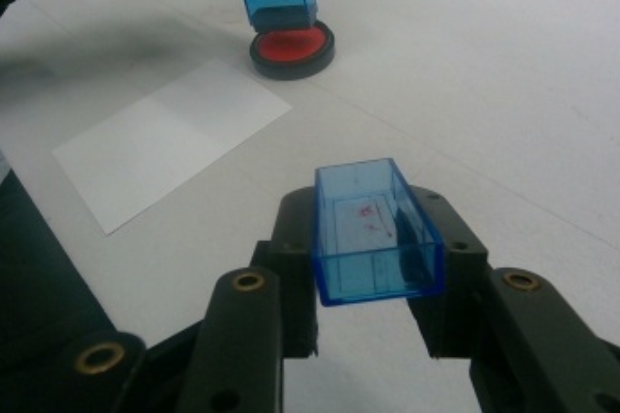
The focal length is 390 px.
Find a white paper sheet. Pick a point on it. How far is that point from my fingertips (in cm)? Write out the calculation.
Where the fingertips would meet: at (355, 219), depth ≈ 11.2 cm
White paper sheet: at (141, 153), depth ≈ 27.2 cm
Ahead = object depth − fingertip depth = 27.2 − 11.2 = 16.0 cm
Right of the fingertips ≈ -13.7 cm
Down from the fingertips ≈ -3.7 cm
Straight-line distance = √(ahead² + right² + down²) = √(16.0² + (-13.7)² + (-3.7)²) = 21.4 cm
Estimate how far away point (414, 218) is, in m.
0.086
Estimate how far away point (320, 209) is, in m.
0.104
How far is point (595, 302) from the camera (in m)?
0.179
